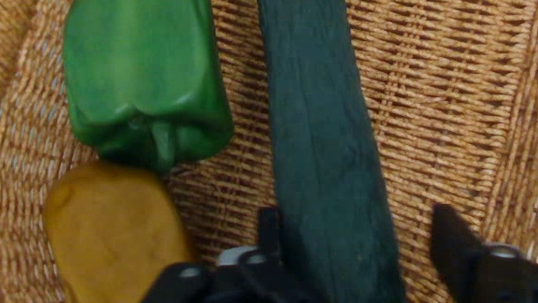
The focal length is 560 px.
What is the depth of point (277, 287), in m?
0.13
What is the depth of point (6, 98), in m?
0.24
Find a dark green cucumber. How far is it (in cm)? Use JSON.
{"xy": [326, 122], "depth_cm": 18.2}
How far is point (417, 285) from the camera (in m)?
0.24
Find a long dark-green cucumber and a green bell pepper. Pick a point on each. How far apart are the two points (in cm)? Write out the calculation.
Long dark-green cucumber: at (326, 150), depth ≈ 17.8 cm
Green bell pepper: at (142, 56), depth ≈ 21.9 cm
Gap in the image plane ≈ 7.7 cm
Depth gap = 21.9 - 17.8 = 4.1 cm
Distance = √(gap in the image plane² + depth gap²) = √(7.7² + 4.1²) = 8.7 cm
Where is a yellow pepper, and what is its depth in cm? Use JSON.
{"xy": [110, 240], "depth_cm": 21.6}
